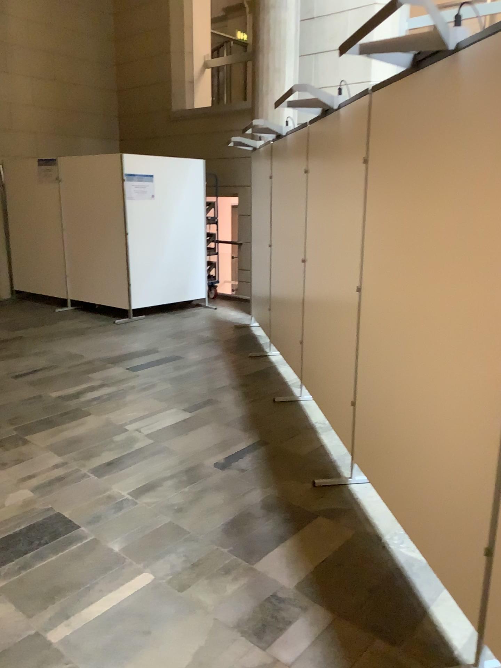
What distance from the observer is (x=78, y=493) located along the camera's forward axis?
2.82 metres

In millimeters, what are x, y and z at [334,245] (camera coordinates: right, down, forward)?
(467, -492, 3146)

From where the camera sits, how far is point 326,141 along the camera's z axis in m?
3.24

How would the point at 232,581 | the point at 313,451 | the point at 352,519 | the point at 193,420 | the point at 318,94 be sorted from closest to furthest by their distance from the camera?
the point at 232,581 → the point at 352,519 → the point at 318,94 → the point at 313,451 → the point at 193,420

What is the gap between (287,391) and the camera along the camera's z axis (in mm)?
4340

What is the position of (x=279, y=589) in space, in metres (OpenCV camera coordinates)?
(0.11, 1.00, 2.15)

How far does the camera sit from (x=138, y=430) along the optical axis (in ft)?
11.8

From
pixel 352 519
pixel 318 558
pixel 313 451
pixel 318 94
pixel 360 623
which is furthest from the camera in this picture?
pixel 313 451

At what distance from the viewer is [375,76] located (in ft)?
7.87

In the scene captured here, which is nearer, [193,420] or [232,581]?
[232,581]

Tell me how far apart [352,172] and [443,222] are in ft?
3.34

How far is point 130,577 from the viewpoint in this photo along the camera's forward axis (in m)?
2.22

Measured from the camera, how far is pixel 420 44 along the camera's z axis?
6.04 ft

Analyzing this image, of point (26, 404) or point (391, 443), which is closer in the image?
point (391, 443)

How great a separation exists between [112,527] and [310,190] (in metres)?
2.37

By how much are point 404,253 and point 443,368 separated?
0.53 m

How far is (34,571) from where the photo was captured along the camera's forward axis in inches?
88.7

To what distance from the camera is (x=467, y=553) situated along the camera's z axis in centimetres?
179

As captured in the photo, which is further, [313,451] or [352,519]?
[313,451]

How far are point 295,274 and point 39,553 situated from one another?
2.60m

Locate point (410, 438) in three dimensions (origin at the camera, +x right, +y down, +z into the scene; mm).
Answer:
(630, 424, 2211)

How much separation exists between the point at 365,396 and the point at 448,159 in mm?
1247

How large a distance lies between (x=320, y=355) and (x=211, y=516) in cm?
129
